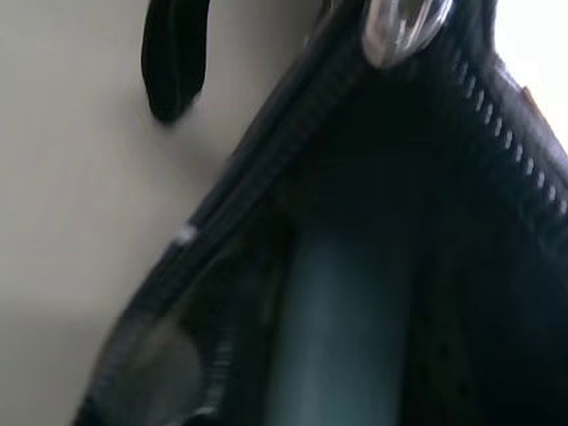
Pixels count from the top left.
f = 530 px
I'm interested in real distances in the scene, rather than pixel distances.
Input: dist point column 262, row 209 to point column 172, row 64?
Output: 49 mm.
Input: Check: point column 145, row 93 nearer than 260 mm to camera?
Output: Yes.
Input: distance from camera to point column 101, row 43?
Output: 104 mm.
Input: For this image, determine the depth of point column 262, row 209.
Output: 66 mm.
Input: camera to point column 89, row 201 distance pls
Output: 102 mm.
Input: How far away from the viewer does point column 224, row 217 sit?
Output: 67 mm.
Input: How far is point column 37, row 180 from me, looking through this camera?
Output: 97 mm.
Input: Depth reading at point column 172, row 64?
Output: 102 mm.
